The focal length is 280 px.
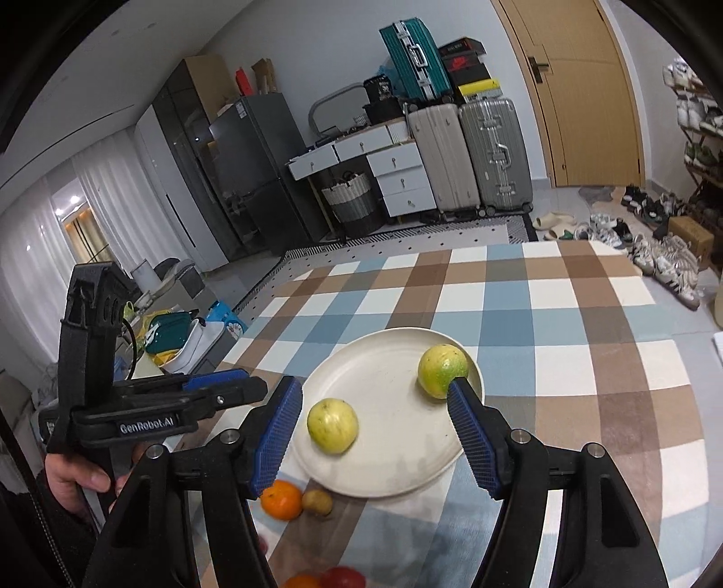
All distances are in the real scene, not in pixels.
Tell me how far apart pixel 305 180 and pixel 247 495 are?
91.82 inches

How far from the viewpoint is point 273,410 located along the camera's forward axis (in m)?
0.094

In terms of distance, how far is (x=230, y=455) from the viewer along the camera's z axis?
67 mm

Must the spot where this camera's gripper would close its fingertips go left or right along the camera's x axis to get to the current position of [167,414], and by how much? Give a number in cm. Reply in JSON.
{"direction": "left", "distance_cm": 11.3}

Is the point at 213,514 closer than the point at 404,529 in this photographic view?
Yes

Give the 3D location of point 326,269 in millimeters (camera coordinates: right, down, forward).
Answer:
(-106, -99, 611)

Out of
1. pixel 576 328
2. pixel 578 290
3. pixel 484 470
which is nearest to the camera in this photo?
pixel 484 470

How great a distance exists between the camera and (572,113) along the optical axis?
119.6 cm

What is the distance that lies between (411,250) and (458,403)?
4.902ft

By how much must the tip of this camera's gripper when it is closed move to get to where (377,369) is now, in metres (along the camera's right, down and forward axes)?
(0.002, 0.028, 0.187)

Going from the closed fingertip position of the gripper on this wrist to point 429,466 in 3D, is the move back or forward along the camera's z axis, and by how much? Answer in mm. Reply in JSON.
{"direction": "forward", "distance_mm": 73}

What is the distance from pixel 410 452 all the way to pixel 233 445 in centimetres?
19.1

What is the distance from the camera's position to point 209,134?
5.929 ft

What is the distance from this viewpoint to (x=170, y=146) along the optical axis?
1949 millimetres

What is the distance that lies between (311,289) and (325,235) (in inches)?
72.04

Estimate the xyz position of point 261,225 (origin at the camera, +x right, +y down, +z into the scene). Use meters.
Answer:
(-0.995, -0.782, 2.220)

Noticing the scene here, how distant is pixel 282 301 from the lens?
56.0cm

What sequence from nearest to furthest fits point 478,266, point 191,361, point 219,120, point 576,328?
point 576,328, point 478,266, point 191,361, point 219,120

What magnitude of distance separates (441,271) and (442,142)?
1353 mm

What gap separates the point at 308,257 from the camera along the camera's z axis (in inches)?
81.54

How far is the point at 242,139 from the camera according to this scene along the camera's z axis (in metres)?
1.677

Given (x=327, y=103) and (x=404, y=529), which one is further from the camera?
(x=327, y=103)

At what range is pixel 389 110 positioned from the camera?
1388 millimetres

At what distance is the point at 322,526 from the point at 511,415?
19.7 centimetres

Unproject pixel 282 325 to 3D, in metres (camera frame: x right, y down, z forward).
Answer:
(-0.165, 0.022, 0.482)

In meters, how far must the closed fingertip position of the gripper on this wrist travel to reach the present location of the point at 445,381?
0.124

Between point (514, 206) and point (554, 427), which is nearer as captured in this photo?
point (554, 427)
